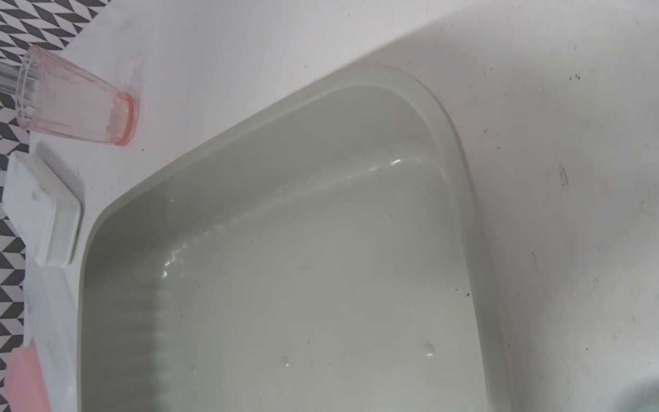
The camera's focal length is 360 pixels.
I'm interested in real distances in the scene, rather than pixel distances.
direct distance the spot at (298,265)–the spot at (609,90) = 19.7 cm
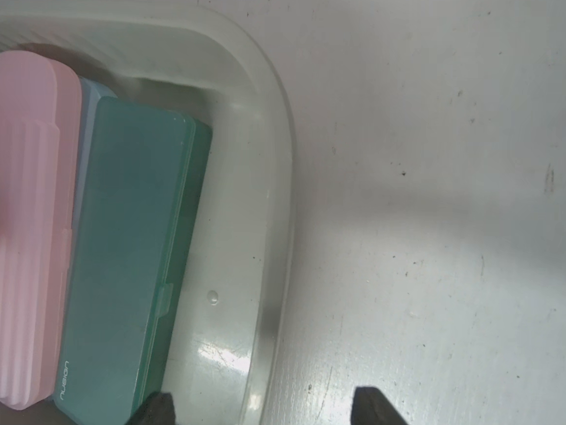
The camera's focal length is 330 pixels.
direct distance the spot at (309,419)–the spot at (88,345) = 13.4 cm
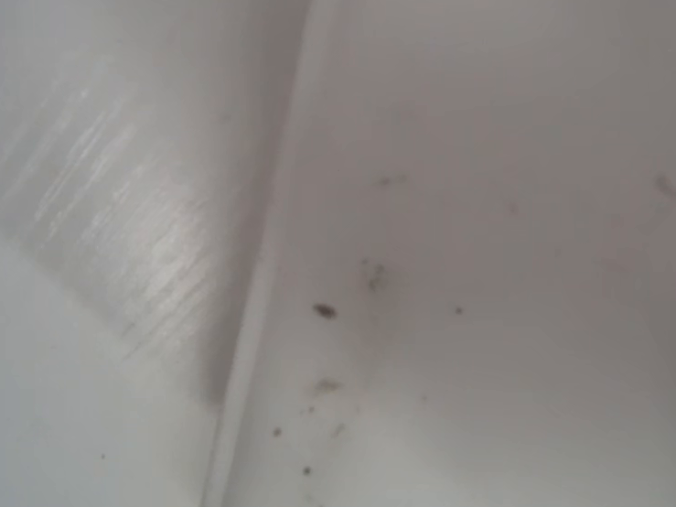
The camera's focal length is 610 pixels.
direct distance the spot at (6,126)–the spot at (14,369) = 5.0 cm
